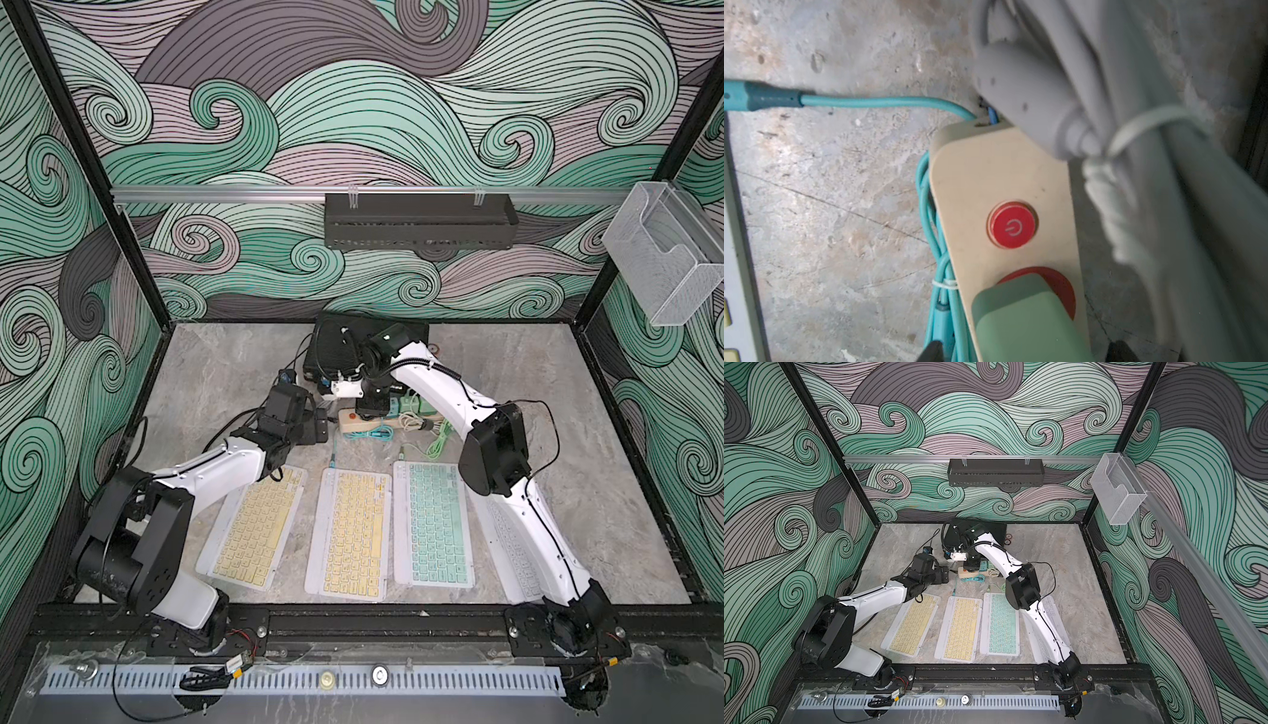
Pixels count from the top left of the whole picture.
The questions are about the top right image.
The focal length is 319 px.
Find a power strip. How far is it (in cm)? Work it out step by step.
Location: (999, 174)
Edges: (948, 244), (1075, 227)
Span in pixels = √((1075 − 948)² + (244 − 227)²) = 128 px
True span ≈ 4.5 cm
Depth = focal length × true span ÷ span in pixels = 319 × 4.5 ÷ 128 = 11.2 cm
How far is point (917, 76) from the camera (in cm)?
13.0
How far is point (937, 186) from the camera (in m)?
0.101
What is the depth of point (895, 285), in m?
0.154
